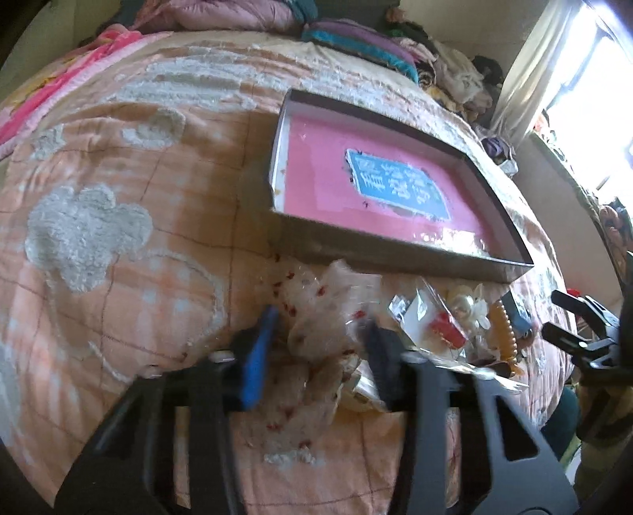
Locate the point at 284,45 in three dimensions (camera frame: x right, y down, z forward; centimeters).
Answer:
(-11.1, -71.9, 61.8)

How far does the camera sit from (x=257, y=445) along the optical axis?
0.095 metres

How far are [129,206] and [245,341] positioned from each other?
139mm

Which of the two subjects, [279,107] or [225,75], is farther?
[225,75]

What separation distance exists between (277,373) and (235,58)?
55.2 centimetres

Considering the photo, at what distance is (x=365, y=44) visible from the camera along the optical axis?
0.794 m

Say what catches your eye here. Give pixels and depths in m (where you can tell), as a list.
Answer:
- curtain [549, 66]
- shallow grey box [396, 253]: 0.157 m

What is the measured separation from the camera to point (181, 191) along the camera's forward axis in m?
0.161

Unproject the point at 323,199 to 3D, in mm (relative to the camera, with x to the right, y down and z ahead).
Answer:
(6, -44, 201)

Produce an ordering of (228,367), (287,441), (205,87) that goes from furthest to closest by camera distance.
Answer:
(205,87), (287,441), (228,367)

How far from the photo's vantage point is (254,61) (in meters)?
0.369

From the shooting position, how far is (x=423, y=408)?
5.2 cm

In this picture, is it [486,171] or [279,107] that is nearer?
[279,107]

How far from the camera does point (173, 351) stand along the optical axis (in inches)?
4.11

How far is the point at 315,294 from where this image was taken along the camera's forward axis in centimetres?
11.3

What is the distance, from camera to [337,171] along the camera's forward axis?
22.9cm

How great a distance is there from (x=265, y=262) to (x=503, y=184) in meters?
0.611

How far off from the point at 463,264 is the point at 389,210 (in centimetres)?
8.5
